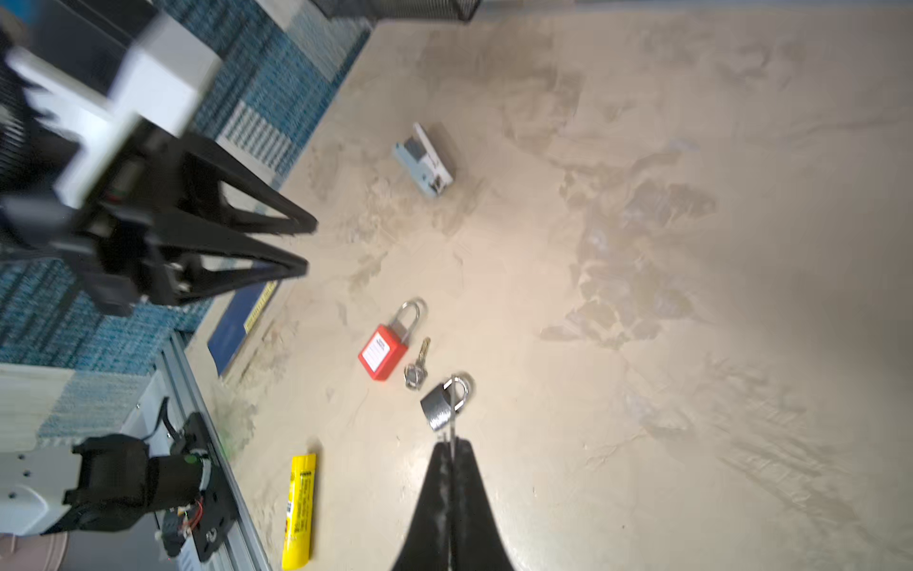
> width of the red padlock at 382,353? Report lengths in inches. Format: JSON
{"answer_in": 1.6}
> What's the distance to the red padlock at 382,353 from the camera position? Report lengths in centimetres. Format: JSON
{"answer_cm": 34.9}
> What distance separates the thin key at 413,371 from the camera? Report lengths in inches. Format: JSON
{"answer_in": 13.5}
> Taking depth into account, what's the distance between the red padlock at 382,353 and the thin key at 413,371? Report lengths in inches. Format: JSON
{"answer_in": 1.6}
